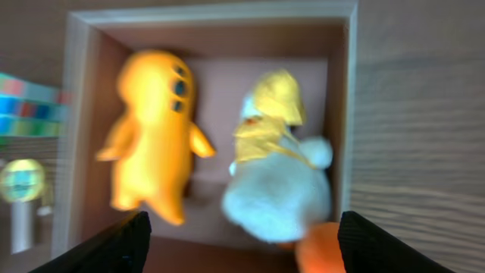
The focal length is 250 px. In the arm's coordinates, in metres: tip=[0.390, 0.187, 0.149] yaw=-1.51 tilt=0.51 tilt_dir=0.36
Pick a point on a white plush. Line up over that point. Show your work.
White plush: at (276, 201)
Where the gripper would land: (257, 194)
Gap right in the image ≈ 0.013 m
Gap up in the image ≈ -0.005 m
Image right, in the arm's axes = (cos(yaw), sin(yaw)) = (cos(-1.51), sin(-1.51)) = (0.061, -0.998)
Image up, in the arm's axes = (-sin(yaw), cos(yaw)) = (0.998, 0.061)
Move = gap right · image right + gap up · image up = 0.013 · (0.061, -0.998) + (-0.005) · (0.998, 0.061) = (-0.004, -0.013) m
Target = tip + move = (0.390, 0.187) + (-0.004, -0.013) = (0.386, 0.174) m
Distance to move = √((-0.004)² + (-0.013)²) = 0.014 m
Already lined up (within 0.02 m)? 0.014 < 0.02, so yes
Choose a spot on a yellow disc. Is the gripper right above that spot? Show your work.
Yellow disc: at (23, 185)
Where the gripper would land: (257, 194)
Gap right in the image ≈ -0.280 m
Gap up in the image ≈ -0.014 m (as if seen from straight overhead; perspective puts the point's pixel above the landing spot)
Image right, in the arm's axes = (cos(yaw), sin(yaw)) = (cos(-1.51), sin(-1.51)) = (0.061, -0.998)
Image up, in the arm's axes = (-sin(yaw), cos(yaw)) = (0.998, 0.061)
Move = gap right · image right + gap up · image up = -0.280 · (0.061, -0.998) + (-0.014) · (0.998, 0.061) = (-0.031, 0.279) m
Target = tip + move = (0.390, 0.187) + (-0.031, 0.279) = (0.359, 0.466) m
Distance to move = √((-0.031)² + 0.279²) = 0.281 m
Lined up (within 0.02 m)? 0.281 ≥ 0.02, so no
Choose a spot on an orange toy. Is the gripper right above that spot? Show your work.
Orange toy: at (155, 136)
Where the gripper would land: (257, 194)
Gap right in the image ≈ -0.085 m
Gap up in the image ≈ 0.039 m
Image right, in the arm's axes = (cos(yaw), sin(yaw)) = (cos(-1.51), sin(-1.51)) = (0.061, -0.998)
Image up, in the arm's axes = (-sin(yaw), cos(yaw)) = (0.998, 0.061)
Move = gap right · image right + gap up · image up = -0.085 · (0.061, -0.998) + 0.039 · (0.998, 0.061) = (0.034, 0.087) m
Target = tip + move = (0.390, 0.187) + (0.034, 0.087) = (0.424, 0.274) m
Distance to move = √(0.034² + 0.087²) = 0.093 m
Lined up (within 0.02 m)? 0.093 ≥ 0.02, so no
